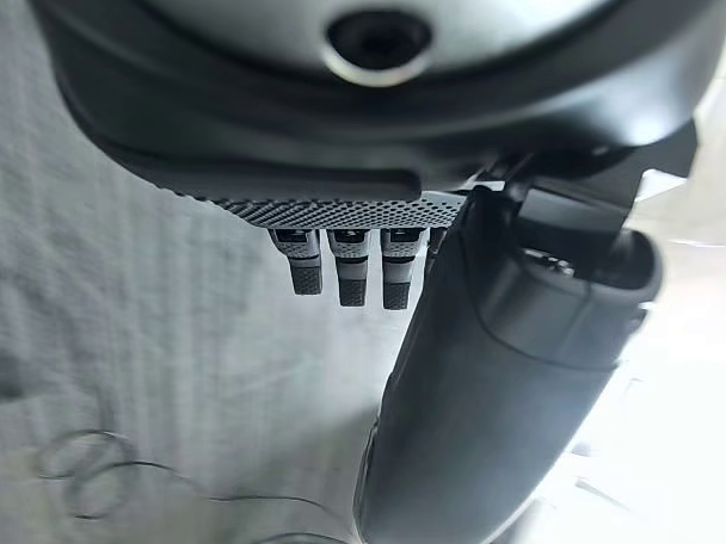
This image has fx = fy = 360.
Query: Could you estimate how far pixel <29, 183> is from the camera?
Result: ~50.3 cm
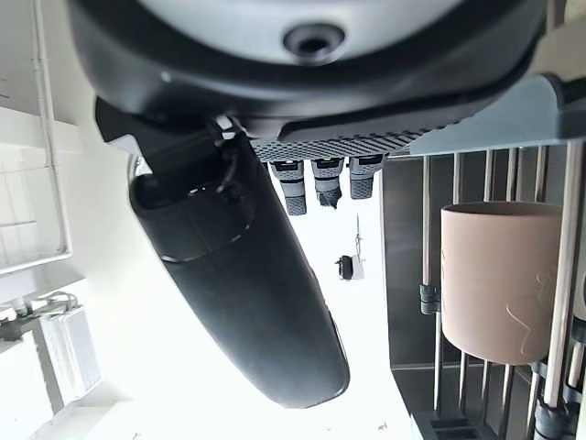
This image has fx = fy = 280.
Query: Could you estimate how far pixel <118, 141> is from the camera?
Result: ~6.2 cm
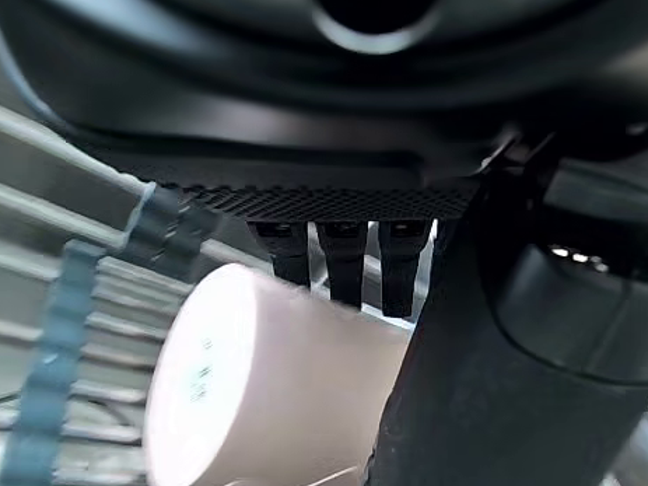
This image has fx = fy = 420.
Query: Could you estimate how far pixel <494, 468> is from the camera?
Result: ~6.8 cm
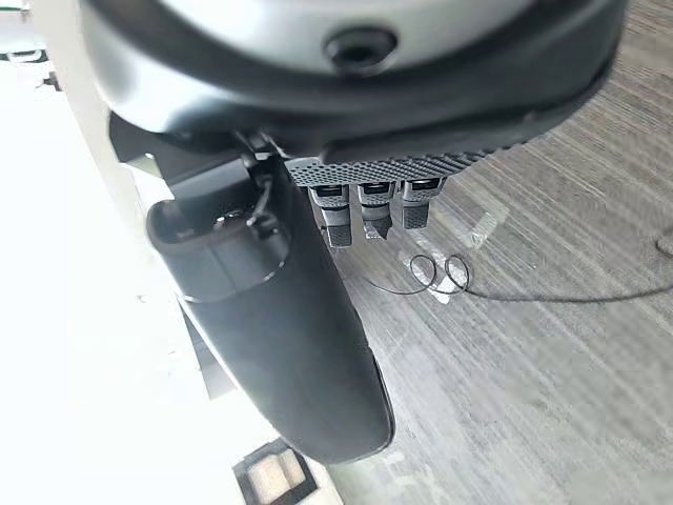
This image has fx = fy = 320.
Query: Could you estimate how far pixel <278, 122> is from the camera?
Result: ~6.5 cm
